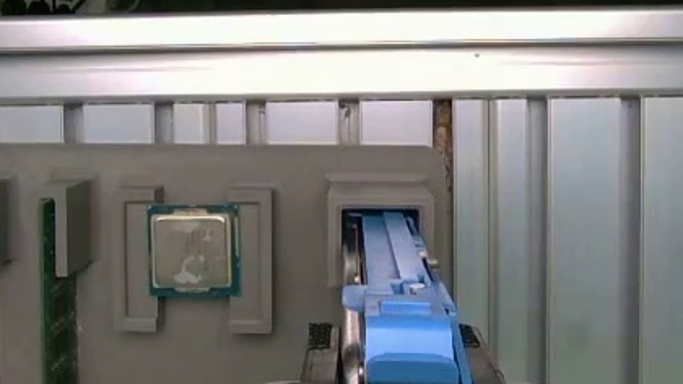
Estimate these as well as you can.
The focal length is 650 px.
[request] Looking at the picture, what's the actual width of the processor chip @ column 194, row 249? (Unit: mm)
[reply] I'd say 37 mm.
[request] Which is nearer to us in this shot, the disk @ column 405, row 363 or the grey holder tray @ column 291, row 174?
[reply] The disk, by the look of it.
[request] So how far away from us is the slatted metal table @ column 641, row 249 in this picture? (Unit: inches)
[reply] I'd say 10.9 in.
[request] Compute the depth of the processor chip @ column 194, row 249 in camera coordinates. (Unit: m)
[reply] It's 0.257 m away.
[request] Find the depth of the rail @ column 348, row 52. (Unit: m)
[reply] That's 0.276 m.
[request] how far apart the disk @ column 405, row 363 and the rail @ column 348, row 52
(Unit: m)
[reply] Around 0.176 m.
